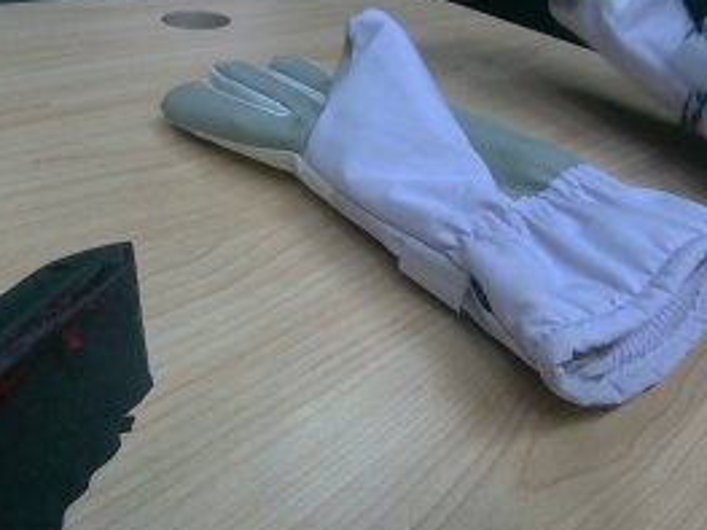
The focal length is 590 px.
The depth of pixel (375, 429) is 6 in.
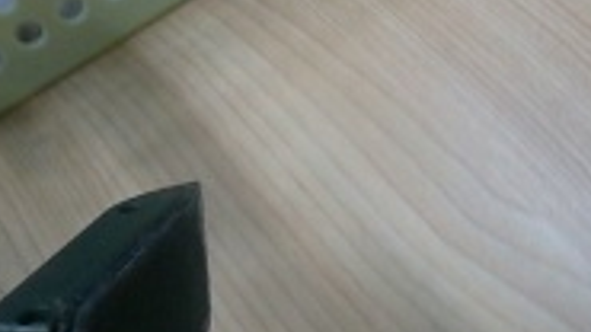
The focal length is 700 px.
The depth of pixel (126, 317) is 3 in.
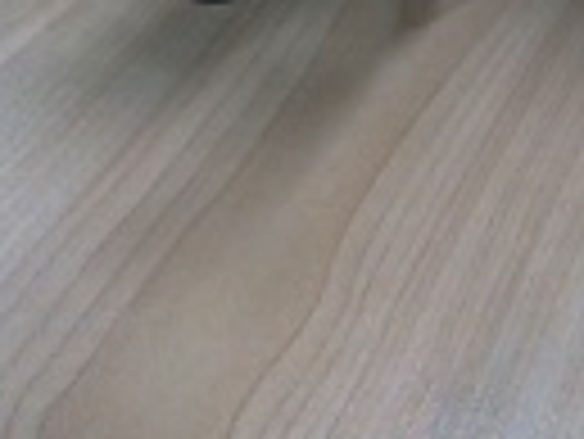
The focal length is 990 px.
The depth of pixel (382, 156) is 7 in.
